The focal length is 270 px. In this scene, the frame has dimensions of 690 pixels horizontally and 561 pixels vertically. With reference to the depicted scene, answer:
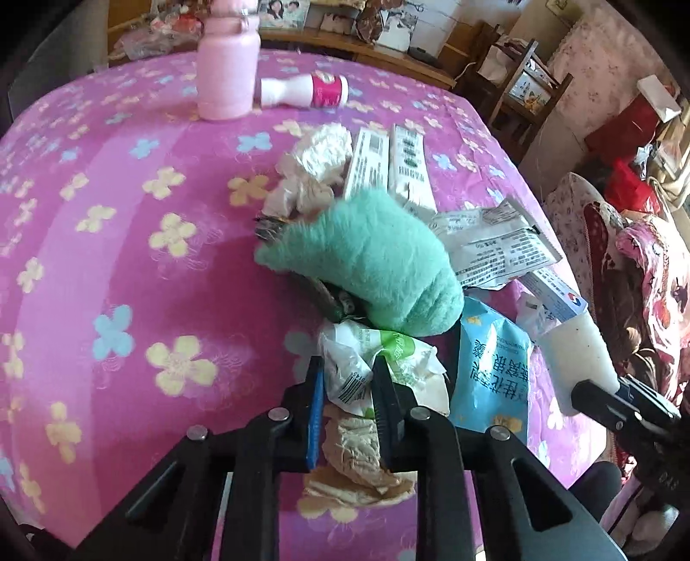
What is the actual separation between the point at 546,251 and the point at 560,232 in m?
0.862

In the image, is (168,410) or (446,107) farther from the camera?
(446,107)

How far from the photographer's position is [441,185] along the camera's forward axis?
27.4 centimetres

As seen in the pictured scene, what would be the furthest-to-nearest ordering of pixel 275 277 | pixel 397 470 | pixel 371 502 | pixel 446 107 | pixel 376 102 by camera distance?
pixel 446 107
pixel 376 102
pixel 275 277
pixel 371 502
pixel 397 470

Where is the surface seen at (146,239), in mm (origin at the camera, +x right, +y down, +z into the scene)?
(-145, -42, 152)

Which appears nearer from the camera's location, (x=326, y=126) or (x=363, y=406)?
(x=363, y=406)

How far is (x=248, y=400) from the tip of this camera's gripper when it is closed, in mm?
57

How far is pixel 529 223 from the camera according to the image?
0.199m

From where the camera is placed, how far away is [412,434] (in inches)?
2.83

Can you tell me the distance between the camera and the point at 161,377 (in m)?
0.121

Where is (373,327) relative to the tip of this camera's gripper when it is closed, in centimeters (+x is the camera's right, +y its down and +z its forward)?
(1.5, -1.9, 0.5)

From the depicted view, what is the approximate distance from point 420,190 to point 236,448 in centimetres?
18.3

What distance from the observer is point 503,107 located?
37.26 inches

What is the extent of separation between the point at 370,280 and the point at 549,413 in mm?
236

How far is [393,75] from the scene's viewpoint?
0.484 m

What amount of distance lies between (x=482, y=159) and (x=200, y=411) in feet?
1.635

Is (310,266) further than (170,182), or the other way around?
(170,182)

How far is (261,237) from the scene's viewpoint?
17.5 cm

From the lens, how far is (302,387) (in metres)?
0.096

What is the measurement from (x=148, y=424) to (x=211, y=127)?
0.284m

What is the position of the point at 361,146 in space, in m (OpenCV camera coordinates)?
(0.013, -0.112, 0.176)

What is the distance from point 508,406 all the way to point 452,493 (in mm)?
135

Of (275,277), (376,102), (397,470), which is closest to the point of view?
(397,470)

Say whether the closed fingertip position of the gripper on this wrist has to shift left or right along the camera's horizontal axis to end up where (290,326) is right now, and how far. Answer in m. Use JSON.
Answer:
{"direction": "left", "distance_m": 0.032}

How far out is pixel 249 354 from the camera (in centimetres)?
14.3

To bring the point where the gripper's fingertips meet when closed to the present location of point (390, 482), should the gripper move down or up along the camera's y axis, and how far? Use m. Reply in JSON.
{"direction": "down", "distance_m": 0.049}

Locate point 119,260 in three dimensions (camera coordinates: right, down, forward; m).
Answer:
(-0.162, -0.026, 0.139)
